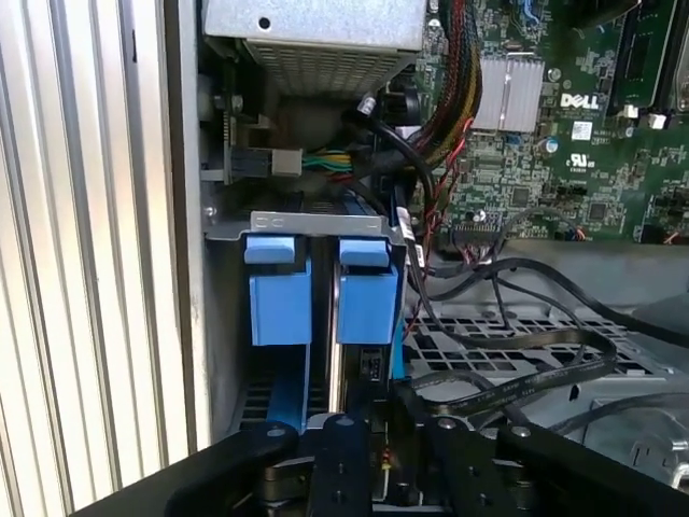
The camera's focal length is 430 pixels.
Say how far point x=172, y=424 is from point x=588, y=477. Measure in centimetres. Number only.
31.0
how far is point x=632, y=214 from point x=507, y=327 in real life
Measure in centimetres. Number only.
12.4
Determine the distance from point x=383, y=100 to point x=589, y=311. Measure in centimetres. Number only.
21.8
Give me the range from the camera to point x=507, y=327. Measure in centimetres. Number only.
29.8
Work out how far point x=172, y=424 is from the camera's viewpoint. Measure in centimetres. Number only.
32.3
